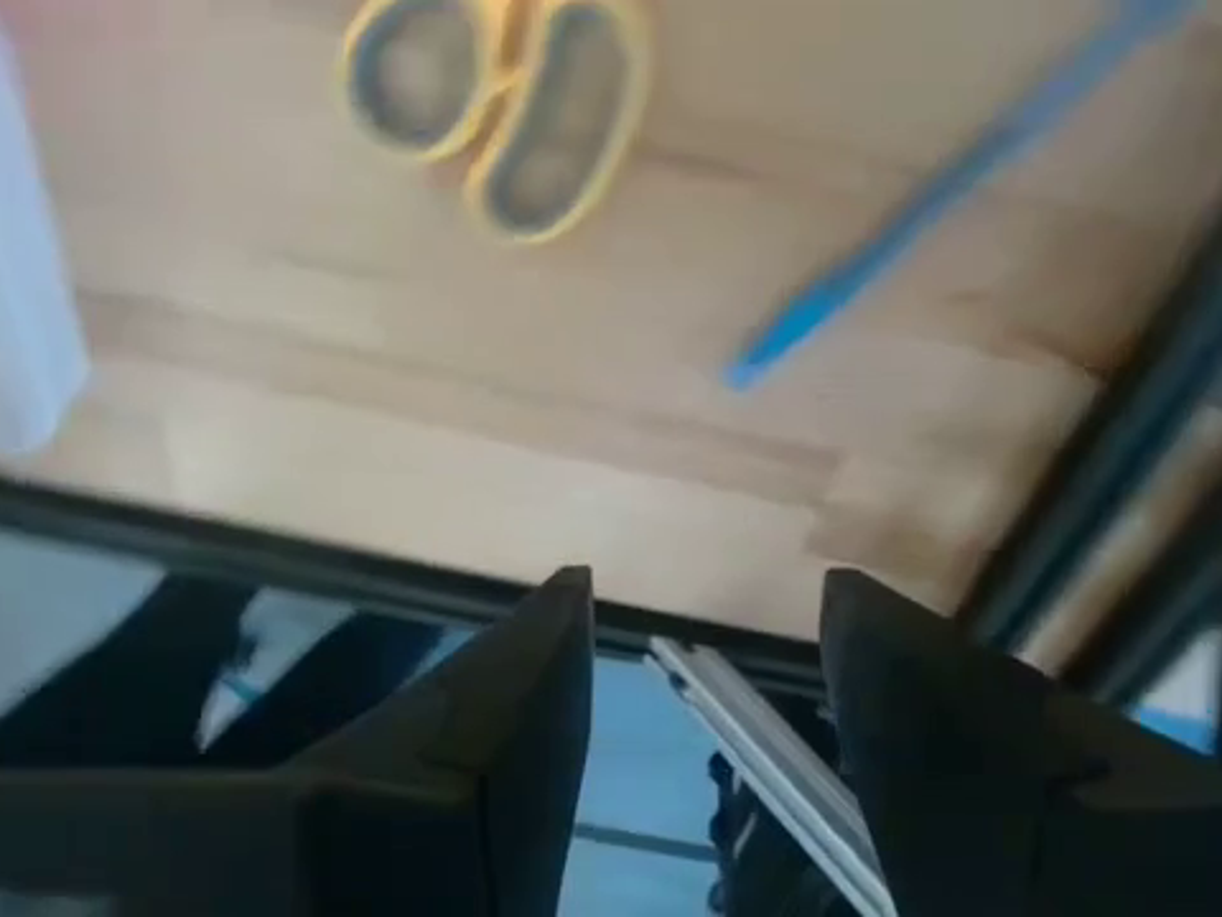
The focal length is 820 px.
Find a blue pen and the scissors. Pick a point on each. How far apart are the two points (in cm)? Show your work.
Blue pen: pixel (1121, 42), depth ≈ 18.8 cm
Scissors: pixel (510, 62), depth ≈ 19.9 cm
Gap across the image ≈ 14.4 cm
Depth gap = 19.9 − 18.8 = 1.1 cm
Distance = √(gap across the image² + depth gap²) = √(14.4² + 1.1²) = 14.4 cm
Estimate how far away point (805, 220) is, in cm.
22.3
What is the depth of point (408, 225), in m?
0.24
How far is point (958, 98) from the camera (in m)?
0.20
